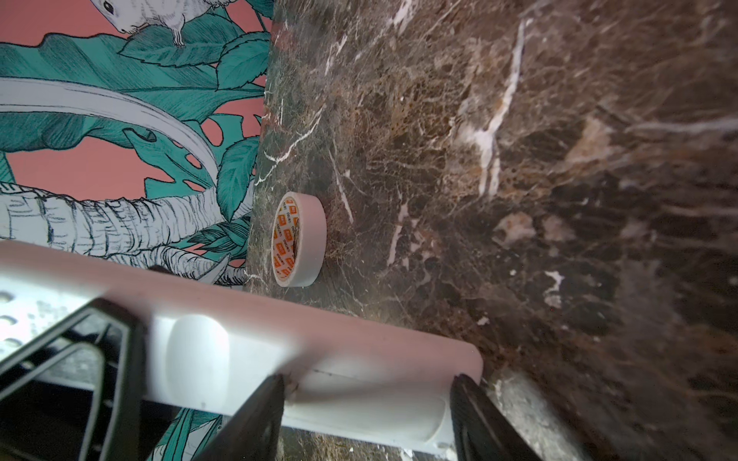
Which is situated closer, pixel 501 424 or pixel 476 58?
pixel 501 424

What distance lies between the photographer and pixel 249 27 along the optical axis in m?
0.517

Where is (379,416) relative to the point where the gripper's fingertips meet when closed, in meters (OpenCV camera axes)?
(0.006, 0.013, 0.004)

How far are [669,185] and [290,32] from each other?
0.463 metres

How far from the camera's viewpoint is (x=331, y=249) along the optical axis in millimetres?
233

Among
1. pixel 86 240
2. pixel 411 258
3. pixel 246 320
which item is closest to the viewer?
pixel 246 320

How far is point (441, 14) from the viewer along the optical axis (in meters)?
0.148

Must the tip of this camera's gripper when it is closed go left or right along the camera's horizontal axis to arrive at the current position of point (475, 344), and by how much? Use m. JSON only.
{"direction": "right", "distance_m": 0.051}

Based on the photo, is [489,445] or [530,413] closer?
[489,445]

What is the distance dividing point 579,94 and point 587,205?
0.038 metres

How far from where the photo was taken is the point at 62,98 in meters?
0.387

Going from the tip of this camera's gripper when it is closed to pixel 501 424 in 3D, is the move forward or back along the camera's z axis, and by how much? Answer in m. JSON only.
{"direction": "back", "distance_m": 0.027}

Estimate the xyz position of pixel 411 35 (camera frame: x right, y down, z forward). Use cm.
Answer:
(2.9, -12.3, 16.7)

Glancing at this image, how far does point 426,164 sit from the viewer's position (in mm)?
149

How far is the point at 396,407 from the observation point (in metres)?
0.098

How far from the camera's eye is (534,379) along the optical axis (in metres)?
0.097

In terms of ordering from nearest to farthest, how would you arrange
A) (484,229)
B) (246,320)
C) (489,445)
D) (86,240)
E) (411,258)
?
(489,445) < (246,320) < (484,229) < (411,258) < (86,240)

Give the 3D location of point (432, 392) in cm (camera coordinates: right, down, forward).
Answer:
(2.5, 5.4, 9.7)

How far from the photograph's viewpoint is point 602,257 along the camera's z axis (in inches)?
3.33

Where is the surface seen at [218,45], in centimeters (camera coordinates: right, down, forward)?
(-28.0, -34.4, 49.0)

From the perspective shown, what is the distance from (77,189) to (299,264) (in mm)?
442

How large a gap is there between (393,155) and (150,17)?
54.7 centimetres

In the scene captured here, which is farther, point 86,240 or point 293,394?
point 86,240

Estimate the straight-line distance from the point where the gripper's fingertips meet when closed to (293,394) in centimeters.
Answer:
2.6

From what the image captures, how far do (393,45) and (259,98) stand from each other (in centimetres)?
46.0

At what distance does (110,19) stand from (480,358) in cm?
65.3

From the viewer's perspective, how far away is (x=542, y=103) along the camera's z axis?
102mm
